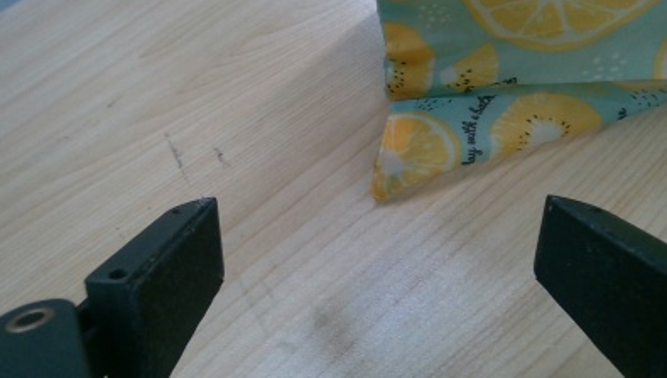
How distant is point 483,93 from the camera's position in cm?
15.9

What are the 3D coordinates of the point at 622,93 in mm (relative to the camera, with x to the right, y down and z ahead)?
(117, -39, 146)

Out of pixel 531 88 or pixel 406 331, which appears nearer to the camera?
pixel 406 331

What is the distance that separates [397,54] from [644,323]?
0.130 meters

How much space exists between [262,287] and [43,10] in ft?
1.088

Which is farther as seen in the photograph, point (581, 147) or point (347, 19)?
point (347, 19)

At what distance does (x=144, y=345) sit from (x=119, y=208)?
0.151m

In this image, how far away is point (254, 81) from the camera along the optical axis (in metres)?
0.211

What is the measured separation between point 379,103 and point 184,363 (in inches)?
5.67

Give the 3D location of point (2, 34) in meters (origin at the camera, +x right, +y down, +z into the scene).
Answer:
(-0.278, -0.130, 0.310)

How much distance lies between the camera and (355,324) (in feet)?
0.449

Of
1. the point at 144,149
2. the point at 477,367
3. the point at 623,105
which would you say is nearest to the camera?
the point at 477,367

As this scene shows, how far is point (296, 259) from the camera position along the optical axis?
0.155 metres

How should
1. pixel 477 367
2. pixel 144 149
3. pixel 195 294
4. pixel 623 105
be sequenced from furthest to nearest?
pixel 144 149
pixel 623 105
pixel 477 367
pixel 195 294

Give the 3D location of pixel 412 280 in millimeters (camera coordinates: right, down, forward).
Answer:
(30, 35, 139)

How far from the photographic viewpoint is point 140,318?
0.207 feet

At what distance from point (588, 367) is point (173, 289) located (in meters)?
0.126

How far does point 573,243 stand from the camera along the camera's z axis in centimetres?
8.0

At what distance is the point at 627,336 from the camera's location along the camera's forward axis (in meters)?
0.066

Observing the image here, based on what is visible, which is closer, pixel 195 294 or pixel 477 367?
pixel 195 294

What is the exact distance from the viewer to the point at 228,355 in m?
0.143

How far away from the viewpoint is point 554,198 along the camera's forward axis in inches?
3.43

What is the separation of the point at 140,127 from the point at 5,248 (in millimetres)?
95
